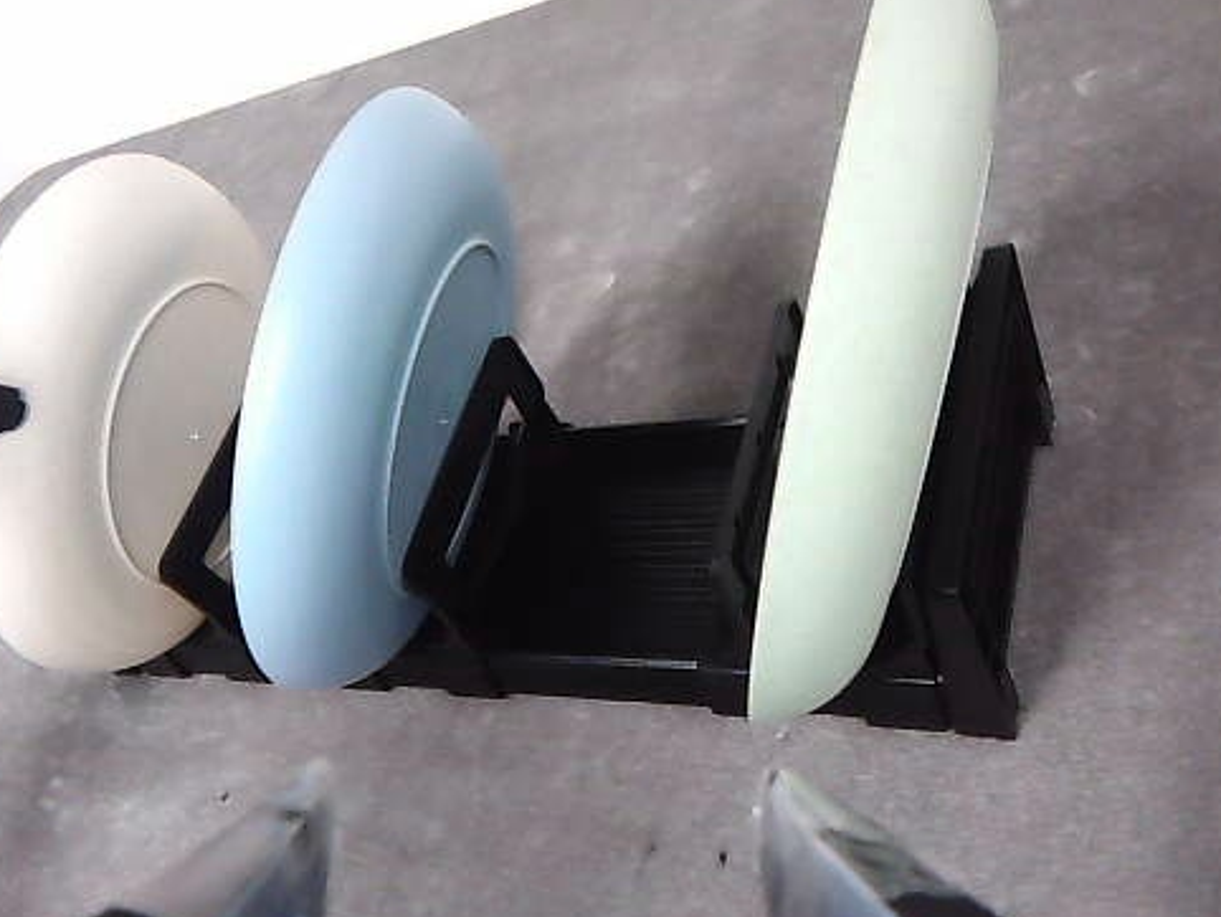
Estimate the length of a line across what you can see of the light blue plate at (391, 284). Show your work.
True size ~ 17.9 cm
Edge pixels: (277, 682), (450, 107)
Size in pixels = sqrt((450 - 277)**2 + (682 - 107)**2) = 600 px
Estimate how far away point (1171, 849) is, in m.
0.294
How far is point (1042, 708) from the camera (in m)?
0.330
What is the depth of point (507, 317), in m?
0.425
